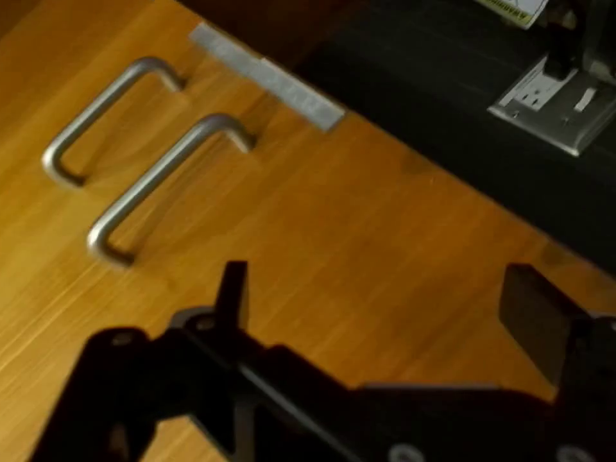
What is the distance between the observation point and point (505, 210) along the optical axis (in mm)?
200

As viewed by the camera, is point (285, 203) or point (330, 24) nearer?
point (285, 203)

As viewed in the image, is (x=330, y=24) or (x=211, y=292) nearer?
(x=211, y=292)

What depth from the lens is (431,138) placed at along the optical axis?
0.58 meters

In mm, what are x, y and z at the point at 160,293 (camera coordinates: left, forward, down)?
(77, 244, 33)

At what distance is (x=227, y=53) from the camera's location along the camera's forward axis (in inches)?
12.25

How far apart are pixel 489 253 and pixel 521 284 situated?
45 millimetres

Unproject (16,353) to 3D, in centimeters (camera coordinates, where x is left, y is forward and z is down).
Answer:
(16.6, 26.2, 7.0)

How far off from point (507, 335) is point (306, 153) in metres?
0.13

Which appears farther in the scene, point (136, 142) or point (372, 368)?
point (136, 142)

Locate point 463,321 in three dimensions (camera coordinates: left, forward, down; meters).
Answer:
(-0.061, 0.187, 0.035)

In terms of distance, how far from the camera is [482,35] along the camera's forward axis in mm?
613

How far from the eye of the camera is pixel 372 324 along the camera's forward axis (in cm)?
19.8

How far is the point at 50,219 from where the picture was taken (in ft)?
1.00

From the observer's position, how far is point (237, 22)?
610 millimetres

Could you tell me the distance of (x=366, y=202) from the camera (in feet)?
0.73

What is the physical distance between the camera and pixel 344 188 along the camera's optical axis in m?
0.23

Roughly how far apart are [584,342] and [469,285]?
0.274 feet

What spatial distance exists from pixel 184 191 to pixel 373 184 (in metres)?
0.11

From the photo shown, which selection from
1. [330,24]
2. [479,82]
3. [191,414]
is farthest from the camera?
[330,24]

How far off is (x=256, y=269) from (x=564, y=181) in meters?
0.40

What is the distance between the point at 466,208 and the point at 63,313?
22.2 cm

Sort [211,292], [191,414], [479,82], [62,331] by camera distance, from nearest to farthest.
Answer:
[191,414], [211,292], [62,331], [479,82]
